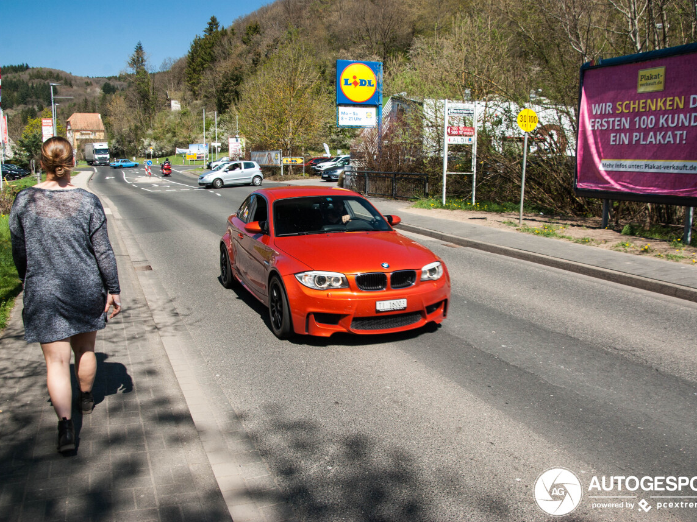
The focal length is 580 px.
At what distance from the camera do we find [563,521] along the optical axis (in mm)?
3087

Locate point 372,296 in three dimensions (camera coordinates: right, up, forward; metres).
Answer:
(0.23, -0.34, 5.54)

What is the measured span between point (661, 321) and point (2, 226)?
13.2 m

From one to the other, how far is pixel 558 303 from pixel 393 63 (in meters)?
36.5

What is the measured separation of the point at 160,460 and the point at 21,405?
56.8 inches

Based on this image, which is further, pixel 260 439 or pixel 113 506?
pixel 260 439

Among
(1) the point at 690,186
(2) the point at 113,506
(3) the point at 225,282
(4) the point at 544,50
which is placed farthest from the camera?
(4) the point at 544,50

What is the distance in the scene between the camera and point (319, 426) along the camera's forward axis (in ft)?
13.4

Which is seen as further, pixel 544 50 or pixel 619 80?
pixel 544 50

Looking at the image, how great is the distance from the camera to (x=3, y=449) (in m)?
3.53

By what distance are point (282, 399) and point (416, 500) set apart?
5.36 feet

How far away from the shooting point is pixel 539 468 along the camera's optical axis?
140 inches

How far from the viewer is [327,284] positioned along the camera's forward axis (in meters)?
5.57

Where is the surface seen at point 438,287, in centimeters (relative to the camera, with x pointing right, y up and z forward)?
(92, -27, 594)

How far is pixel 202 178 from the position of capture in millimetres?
36231

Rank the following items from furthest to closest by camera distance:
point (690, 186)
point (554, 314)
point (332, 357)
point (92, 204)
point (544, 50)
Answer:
1. point (544, 50)
2. point (690, 186)
3. point (554, 314)
4. point (332, 357)
5. point (92, 204)

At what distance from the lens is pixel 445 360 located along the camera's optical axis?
5.46 meters

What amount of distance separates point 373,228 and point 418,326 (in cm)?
159

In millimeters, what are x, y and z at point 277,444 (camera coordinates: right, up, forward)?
(-475, -1224, 3824)

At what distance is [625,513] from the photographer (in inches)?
124

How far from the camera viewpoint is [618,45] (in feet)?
52.3

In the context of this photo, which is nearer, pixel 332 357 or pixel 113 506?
pixel 113 506

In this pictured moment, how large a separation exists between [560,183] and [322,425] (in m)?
13.8
